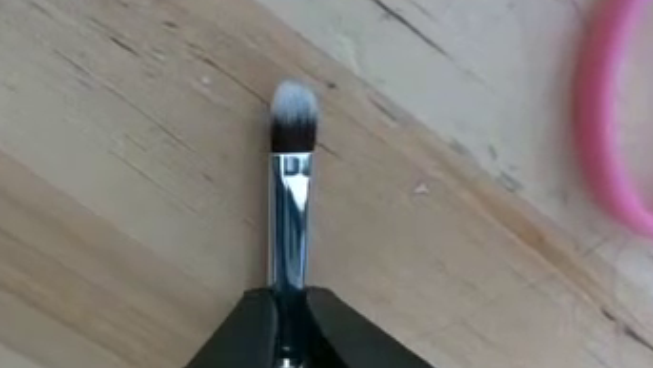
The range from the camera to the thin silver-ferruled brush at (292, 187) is 96 millimeters.
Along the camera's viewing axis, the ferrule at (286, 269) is 99 millimeters out.
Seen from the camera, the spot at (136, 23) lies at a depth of 92 millimeters.
